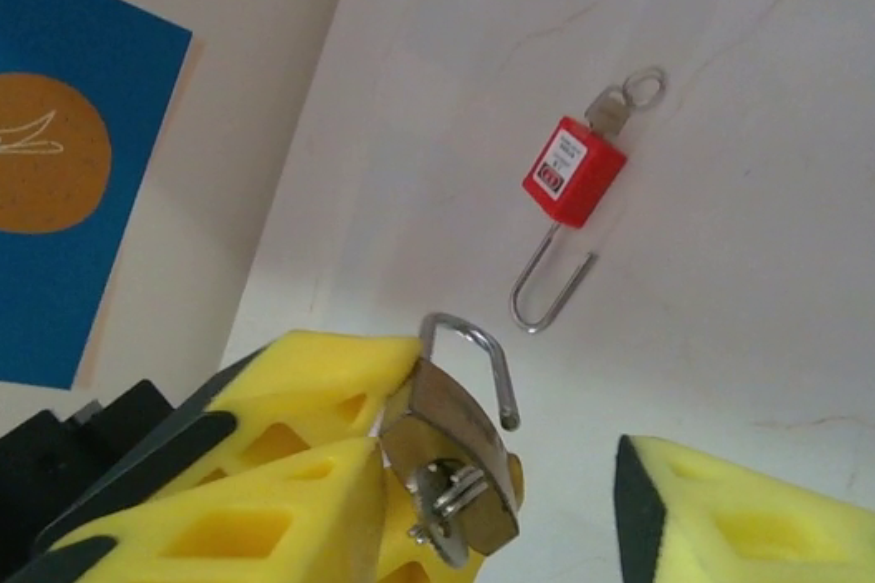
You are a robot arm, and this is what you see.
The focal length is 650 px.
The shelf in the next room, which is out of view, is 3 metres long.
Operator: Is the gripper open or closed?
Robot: Open
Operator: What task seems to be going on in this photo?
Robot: A gripper seems to be picking up or handling padlocks on a pale surface.
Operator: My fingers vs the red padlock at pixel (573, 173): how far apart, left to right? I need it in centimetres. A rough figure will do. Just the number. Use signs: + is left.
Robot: -4
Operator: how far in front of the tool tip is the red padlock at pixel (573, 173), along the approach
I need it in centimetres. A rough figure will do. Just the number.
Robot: 23
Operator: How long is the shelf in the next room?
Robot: 3 metres
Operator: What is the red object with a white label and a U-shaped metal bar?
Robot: A padlock
